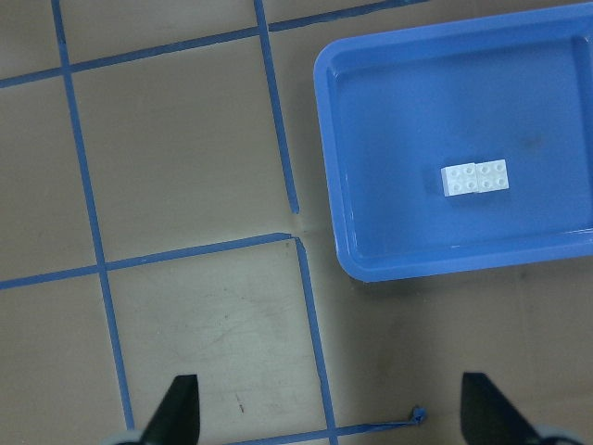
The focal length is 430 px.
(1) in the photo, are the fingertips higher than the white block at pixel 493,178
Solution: nope
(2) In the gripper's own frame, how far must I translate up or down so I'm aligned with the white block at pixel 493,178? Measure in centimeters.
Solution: up by 7.4 centimeters
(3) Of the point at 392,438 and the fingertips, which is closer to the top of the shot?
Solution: the fingertips
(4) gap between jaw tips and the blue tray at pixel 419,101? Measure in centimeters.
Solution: 40.5 centimeters
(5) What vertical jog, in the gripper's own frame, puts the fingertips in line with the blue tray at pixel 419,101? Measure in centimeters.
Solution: up by 16.2 centimeters
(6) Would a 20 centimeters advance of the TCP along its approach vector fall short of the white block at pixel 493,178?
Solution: yep
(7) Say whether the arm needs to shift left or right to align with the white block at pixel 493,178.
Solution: right
